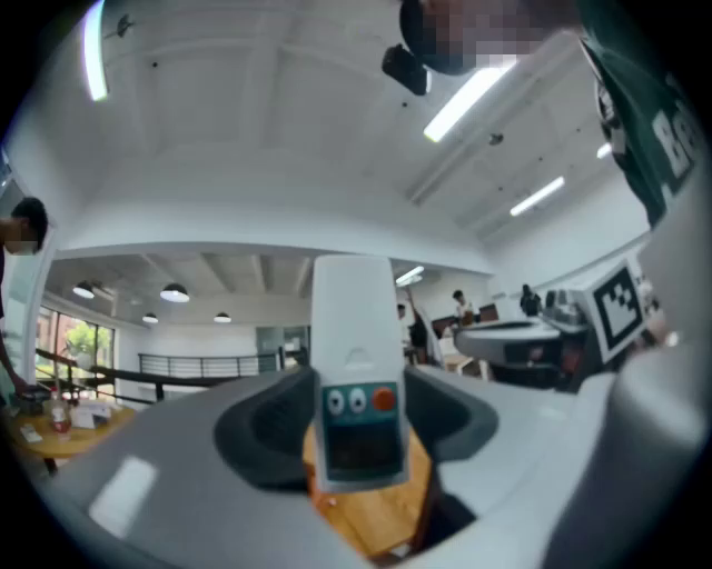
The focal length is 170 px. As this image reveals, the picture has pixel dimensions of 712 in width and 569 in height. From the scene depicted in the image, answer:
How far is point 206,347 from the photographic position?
387.9 centimetres

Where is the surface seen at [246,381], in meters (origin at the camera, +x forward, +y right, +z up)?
(0.062, -0.050, -0.043)

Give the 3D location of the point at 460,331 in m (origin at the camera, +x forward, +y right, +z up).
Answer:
(0.159, 0.109, -0.049)

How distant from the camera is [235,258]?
10.900ft

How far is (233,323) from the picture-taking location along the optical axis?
4479 millimetres

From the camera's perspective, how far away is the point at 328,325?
0.10 meters

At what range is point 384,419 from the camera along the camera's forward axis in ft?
0.26

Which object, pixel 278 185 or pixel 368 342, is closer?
pixel 368 342

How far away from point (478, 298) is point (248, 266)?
6.14 metres

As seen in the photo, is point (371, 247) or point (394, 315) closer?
point (394, 315)

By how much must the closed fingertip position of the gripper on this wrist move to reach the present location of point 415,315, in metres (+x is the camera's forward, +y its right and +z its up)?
(1.520, 0.577, -0.244)

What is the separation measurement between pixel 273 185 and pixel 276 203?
302mm

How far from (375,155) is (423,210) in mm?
1321

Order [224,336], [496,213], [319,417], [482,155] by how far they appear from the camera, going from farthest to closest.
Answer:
[224,336] > [496,213] > [482,155] > [319,417]

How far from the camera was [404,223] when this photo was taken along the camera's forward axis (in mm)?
2426

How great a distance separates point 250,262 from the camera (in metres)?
3.65

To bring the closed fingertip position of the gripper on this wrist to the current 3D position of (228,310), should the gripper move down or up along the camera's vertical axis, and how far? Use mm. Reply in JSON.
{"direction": "down", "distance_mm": 732}

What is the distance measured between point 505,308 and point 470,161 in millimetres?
3449

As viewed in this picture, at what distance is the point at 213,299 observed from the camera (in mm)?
4317

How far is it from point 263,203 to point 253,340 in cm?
469.2

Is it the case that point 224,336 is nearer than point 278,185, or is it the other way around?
point 278,185

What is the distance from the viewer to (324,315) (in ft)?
0.32

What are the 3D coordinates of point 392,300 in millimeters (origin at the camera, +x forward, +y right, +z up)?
(104, 22, -9)

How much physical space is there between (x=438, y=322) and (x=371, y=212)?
388.7cm

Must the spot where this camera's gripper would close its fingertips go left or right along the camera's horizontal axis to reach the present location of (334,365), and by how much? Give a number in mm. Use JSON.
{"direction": "left", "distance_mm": 21}

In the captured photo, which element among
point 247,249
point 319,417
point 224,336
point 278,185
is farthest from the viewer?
point 224,336

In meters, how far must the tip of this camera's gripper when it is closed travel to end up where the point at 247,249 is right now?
1.70
